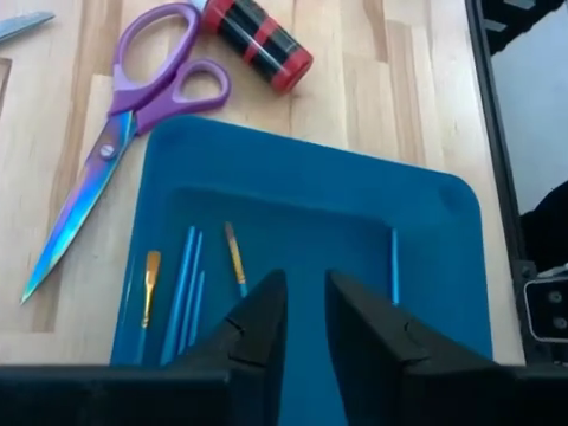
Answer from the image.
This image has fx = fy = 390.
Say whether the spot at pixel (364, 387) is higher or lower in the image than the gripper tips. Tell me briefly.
In the image, the spot at pixel (364, 387) appears lower than the gripper tips.
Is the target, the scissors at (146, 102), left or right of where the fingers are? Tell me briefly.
left
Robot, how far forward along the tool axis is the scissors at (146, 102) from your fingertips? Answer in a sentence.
It's 0.147 m.
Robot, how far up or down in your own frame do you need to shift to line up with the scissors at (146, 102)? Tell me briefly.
Roughly 0.041 m up.
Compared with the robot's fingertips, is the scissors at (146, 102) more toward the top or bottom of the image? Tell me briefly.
The scissors at (146, 102) is nearer the top of the image than the robot's fingertips.
